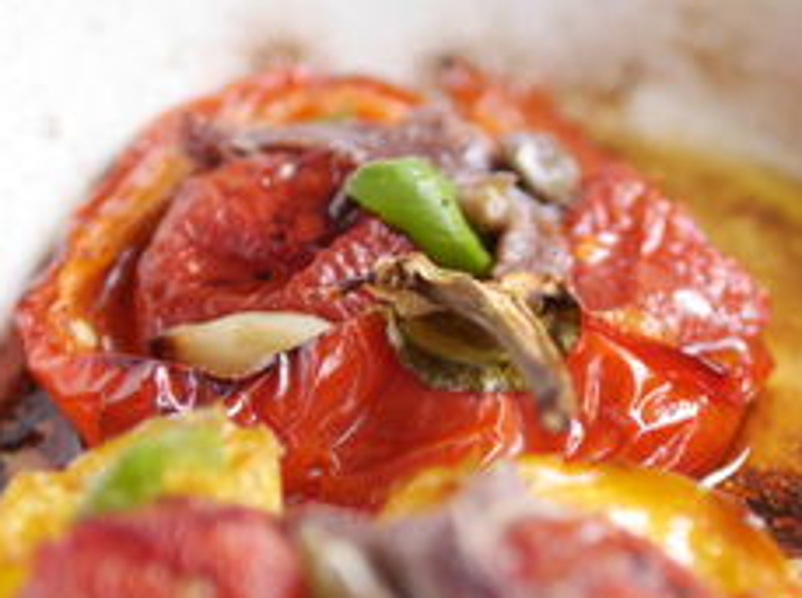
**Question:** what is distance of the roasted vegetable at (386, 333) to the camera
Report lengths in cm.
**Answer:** 30.8cm.

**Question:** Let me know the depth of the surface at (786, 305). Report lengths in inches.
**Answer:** 13.8in.

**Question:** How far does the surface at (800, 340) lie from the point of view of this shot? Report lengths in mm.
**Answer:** 346mm.

